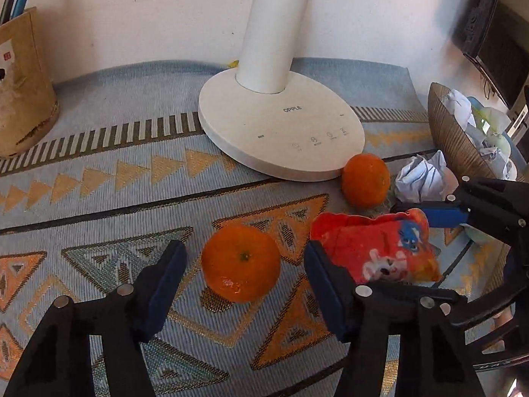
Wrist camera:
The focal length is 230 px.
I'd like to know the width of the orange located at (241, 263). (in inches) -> 1.5 inches
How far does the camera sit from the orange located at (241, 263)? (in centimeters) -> 9.7 centimeters
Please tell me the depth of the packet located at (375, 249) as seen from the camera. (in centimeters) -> 11.1 centimeters
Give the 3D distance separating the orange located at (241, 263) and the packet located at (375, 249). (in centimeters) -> 7.5 centimeters
